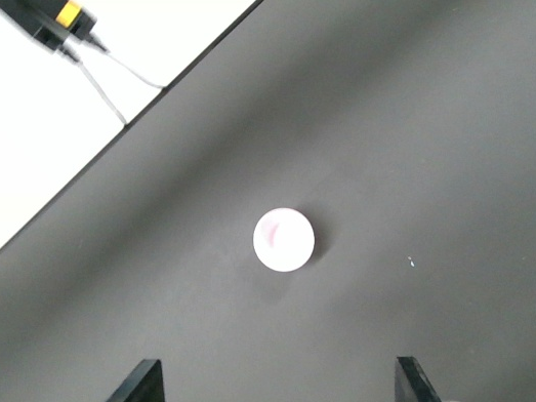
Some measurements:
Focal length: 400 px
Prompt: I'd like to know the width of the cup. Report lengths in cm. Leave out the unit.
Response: 7.7

